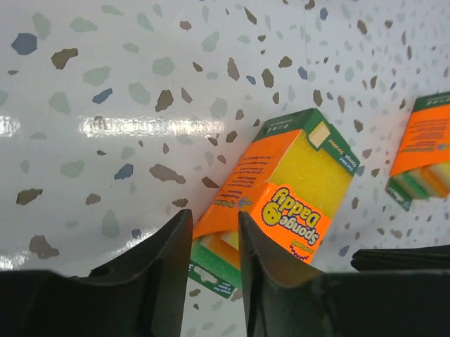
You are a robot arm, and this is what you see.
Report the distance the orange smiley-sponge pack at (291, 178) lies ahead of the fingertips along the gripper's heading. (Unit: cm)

4.8 centimetres from the fingertips.

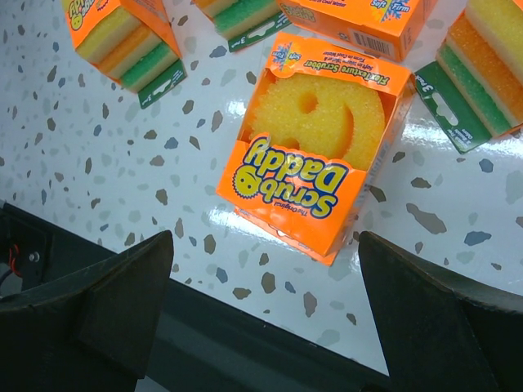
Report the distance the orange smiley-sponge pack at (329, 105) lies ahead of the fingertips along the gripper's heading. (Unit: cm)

11.0 centimetres from the fingertips.

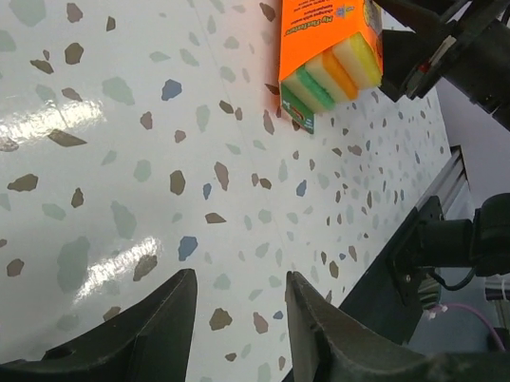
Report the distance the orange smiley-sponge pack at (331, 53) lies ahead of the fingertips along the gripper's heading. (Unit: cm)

19.7 centimetres from the fingertips.

